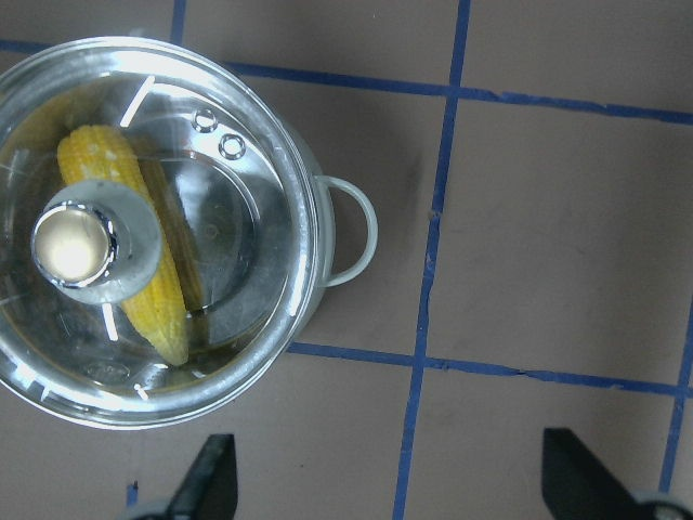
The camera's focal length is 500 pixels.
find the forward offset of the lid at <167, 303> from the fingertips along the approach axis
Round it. Moving straight along its axis, the tool tip reaches the level of the lid at <167, 303> after 19 cm.
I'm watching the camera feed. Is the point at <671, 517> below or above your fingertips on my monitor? In the picture, the point at <671, 517> is below the fingertips.
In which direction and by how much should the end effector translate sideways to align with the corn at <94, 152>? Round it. The lateral move that lines the hand up with the corn at <94, 152> is 19 cm left.
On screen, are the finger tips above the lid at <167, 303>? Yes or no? No.
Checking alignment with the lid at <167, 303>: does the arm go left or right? To reach the lid at <167, 303>, the hand has to go left.
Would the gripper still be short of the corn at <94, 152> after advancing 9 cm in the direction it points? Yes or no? yes
